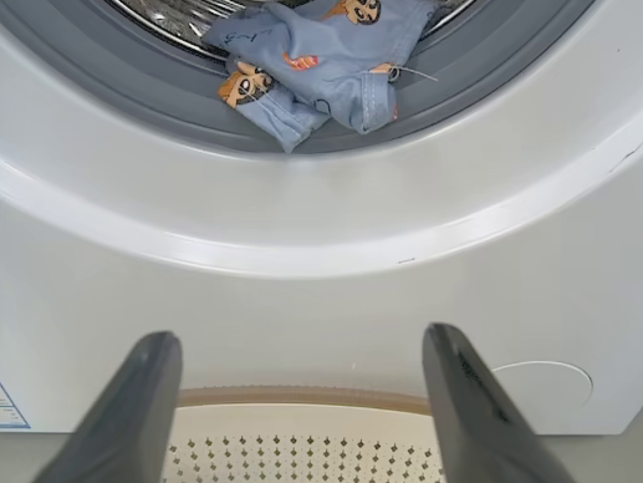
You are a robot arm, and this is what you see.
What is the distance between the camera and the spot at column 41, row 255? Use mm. 353 millimetres
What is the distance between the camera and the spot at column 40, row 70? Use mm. 291 millimetres
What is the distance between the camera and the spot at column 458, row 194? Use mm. 345 millimetres
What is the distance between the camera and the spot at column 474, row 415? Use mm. 86 millimetres
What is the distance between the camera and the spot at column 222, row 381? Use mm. 447 millimetres
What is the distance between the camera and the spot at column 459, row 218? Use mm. 354 millimetres
